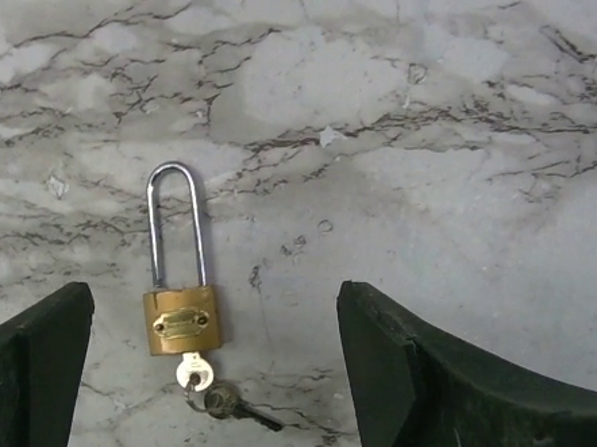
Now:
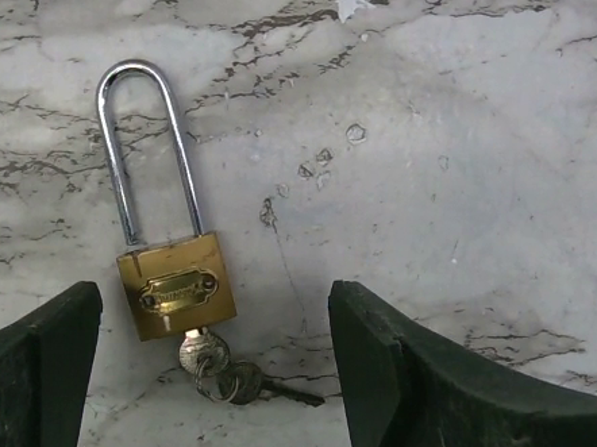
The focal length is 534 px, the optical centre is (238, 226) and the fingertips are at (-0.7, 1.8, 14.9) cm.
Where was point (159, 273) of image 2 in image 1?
[169, 308]
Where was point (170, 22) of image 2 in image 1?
[203, 138]
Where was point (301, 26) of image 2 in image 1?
[293, 148]
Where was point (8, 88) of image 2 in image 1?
[94, 172]
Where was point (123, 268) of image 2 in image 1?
[146, 302]
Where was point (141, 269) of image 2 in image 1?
[157, 304]
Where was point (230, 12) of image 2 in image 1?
[244, 135]
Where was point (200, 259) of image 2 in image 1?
[198, 303]
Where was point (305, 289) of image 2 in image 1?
[277, 338]
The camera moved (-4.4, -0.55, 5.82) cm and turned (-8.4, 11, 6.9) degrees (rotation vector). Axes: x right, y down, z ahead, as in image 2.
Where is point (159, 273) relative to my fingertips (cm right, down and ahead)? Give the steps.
Match in image 1: (169, 308)
Lens distortion: small
Corrected for the turn = (169, 308) rotated by (8.4, -11, -6.9) degrees = (69, 245)
Parallax in x = 69 - 159 = -90 px
Pixels from centre = 69 - 238 = -169 px
Depth = (focal length × move right - pixels from centre × move ahead) / parallax = (534 × (-4.4) - (-169) × 5.82) / (-90) = (-2349.6 - (-983.58)) / (-90) = -1366.02 / (-90) = 15.2 cm
Right of the camera = (x - centre x) × depth / focal length = (159 - 238) × 15.2 / 534 = -2.2 cm
Down from the camera = (y - centre y) × depth / focal length = (273 - 226) × 15.2 / 534 = 1.3 cm
Offset = (right, down, depth) - fingertips = (-2.2, 1.3, 15.2) - (-0.7, 1.8, 14.9) = (-1.5, -0.5, 0.3) cm
Between the fingers? maybe
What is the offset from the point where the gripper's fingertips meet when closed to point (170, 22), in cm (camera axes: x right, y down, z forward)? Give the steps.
Match in image 1: (203, 138)
Lens distortion: small
Corrected for the turn = (203, 138) rotated by (8.4, -11, -6.9) degrees = (78, 62)
Parallax in x = 78 - 170 = -92 px
Pixels from centre = 78 - 238 = -160 px
Depth = (focal length × move right - pixels from centre × move ahead) / parallax = (534 × (-4.4) - (-160) × 5.82) / (-92) = (-2349.6 - (-931.2)) / (-92) = -1418.4 / (-92) = 15.4 cm
Right of the camera = (x - centre x) × depth / focal length = (170 - 238) × 15.4 / 534 = -2.0 cm
Down from the camera = (y - centre y) × depth / focal length = (22 - 226) × 15.4 / 534 = -5.9 cm
Offset = (right, down, depth) - fingertips = (-2.0, -5.9, 15.4) - (-0.7, 1.8, 14.9) = (-1.3, -7.7, 0.5) cm
Between the fingers? no
